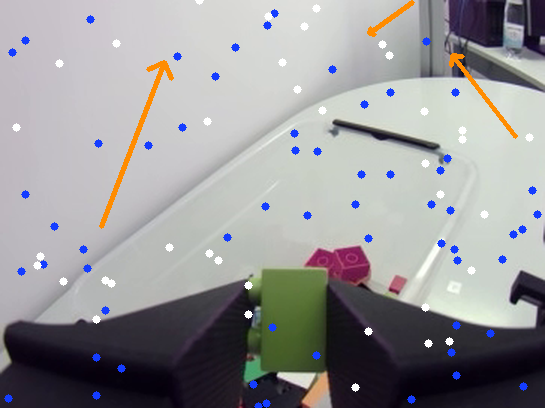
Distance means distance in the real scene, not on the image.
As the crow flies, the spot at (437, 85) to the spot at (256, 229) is 72.9 centimeters.
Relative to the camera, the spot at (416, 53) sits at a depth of 127.3 centimeters.
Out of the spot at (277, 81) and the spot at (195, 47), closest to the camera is the spot at (195, 47).
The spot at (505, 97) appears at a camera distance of 68.1 centimeters.
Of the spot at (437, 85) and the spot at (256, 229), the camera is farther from the spot at (437, 85).
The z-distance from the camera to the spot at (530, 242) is 35.7 centimeters.
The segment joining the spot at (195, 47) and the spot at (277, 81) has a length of 23.5 centimeters.
